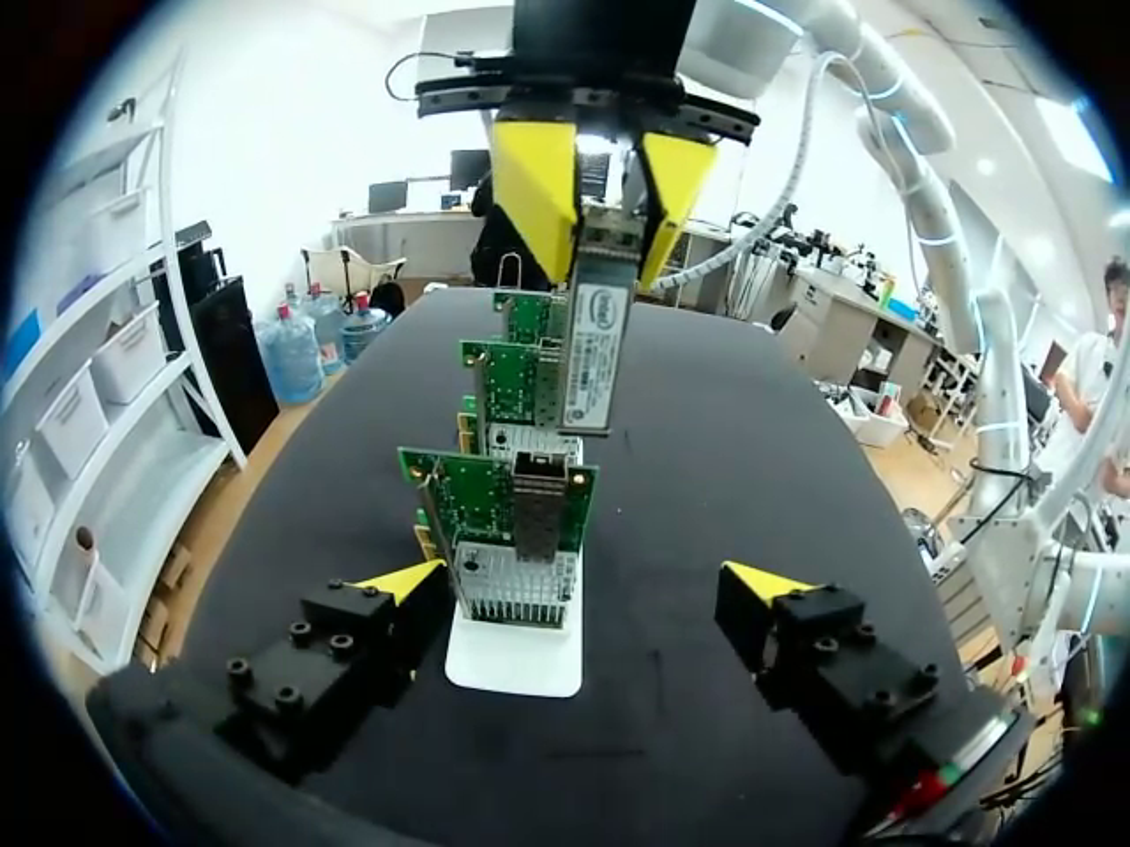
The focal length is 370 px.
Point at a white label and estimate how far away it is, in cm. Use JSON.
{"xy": [602, 304], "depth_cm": 7.8}
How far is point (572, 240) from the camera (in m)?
0.066
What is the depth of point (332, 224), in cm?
189.9
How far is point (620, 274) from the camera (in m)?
0.075
